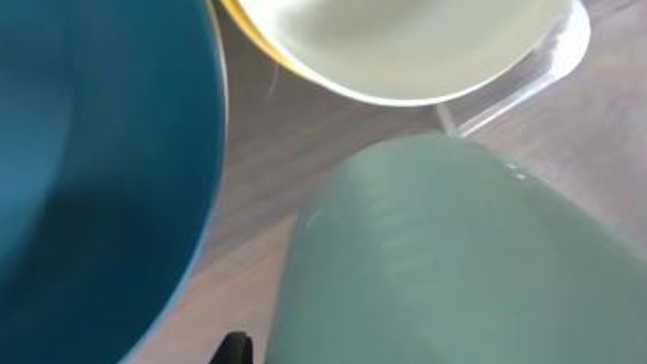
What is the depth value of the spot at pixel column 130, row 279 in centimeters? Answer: 18.1
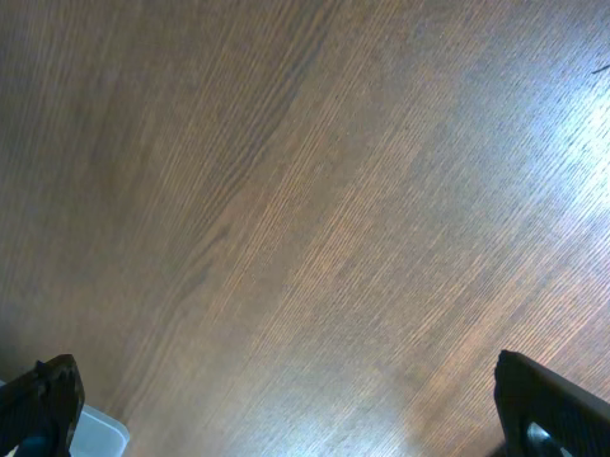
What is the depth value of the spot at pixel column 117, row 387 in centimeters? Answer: 41.6
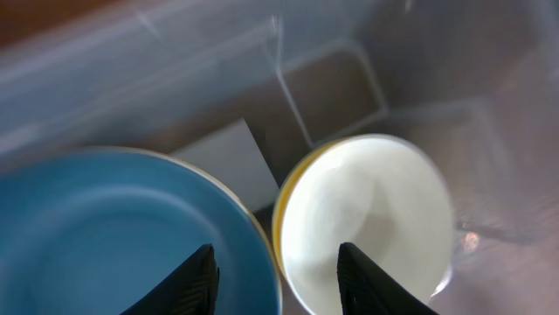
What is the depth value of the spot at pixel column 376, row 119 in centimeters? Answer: 24.9
